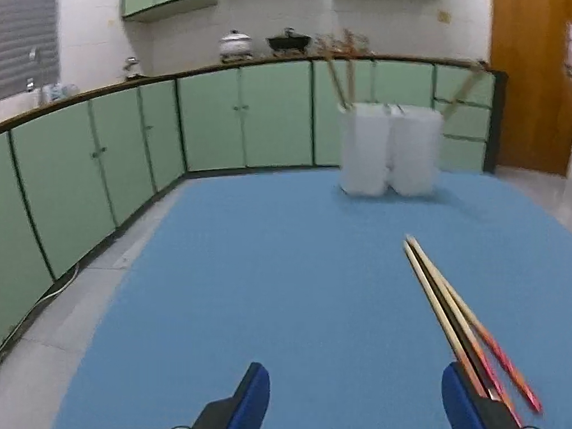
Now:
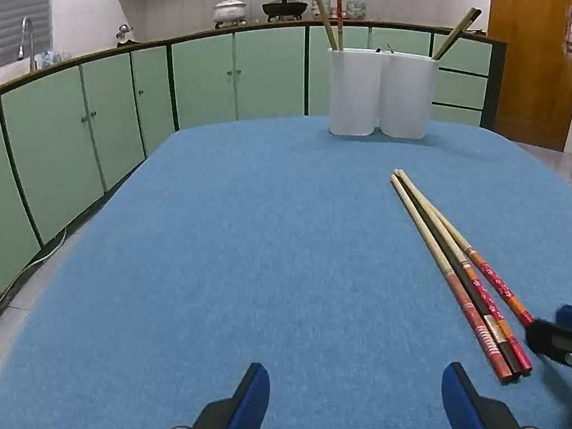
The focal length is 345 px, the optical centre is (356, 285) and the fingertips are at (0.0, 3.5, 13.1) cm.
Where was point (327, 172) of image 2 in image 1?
[339, 235]
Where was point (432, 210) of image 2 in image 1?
[442, 282]
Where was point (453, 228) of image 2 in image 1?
[462, 301]
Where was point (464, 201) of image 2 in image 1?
[471, 267]
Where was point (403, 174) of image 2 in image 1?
[415, 243]
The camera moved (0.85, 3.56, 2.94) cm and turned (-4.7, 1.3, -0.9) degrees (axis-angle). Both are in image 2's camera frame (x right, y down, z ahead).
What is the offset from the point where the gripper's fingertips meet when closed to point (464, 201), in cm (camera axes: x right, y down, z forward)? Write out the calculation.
In image 1: (471, 267)
Lens distortion: too large to triangulate
Depth ≈ 31.1 cm
Right of the camera ≈ 10.3 cm
Down from the camera ≈ -8.1 cm
From the fingertips = (right, down, depth) - fingertips = (10.3, -8.1, 31.1) - (0.0, 3.5, 13.1) = (10.3, -11.6, 18.0) cm
If I closed now, would that point be between the fingertips? no
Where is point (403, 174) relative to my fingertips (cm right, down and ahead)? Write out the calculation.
In image 1: (415, 243)
Lens distortion: too large to triangulate
Depth ≈ 32.9 cm
Right of the camera ≈ 4.7 cm
Down from the camera ≈ -11.0 cm
From the fingertips = (right, down, depth) - fingertips = (4.7, -11.0, 32.9) - (0.0, 3.5, 13.1) = (4.7, -14.5, 19.8) cm
If I closed now, would that point be between the fingertips? no
